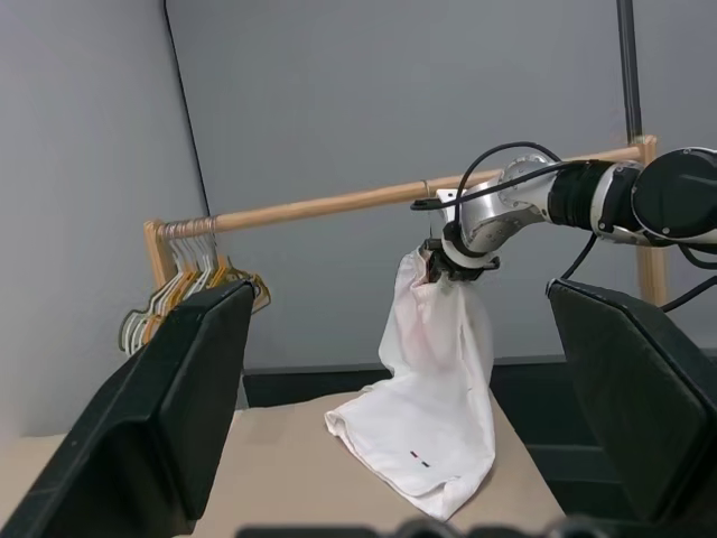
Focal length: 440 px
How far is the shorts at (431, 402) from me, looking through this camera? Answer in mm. 646 mm
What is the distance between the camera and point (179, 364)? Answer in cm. 6.6 cm
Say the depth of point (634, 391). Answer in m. 0.072 m
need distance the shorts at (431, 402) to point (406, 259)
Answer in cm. 21.5 cm
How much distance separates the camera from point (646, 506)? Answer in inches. 2.7 in
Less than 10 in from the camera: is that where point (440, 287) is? no
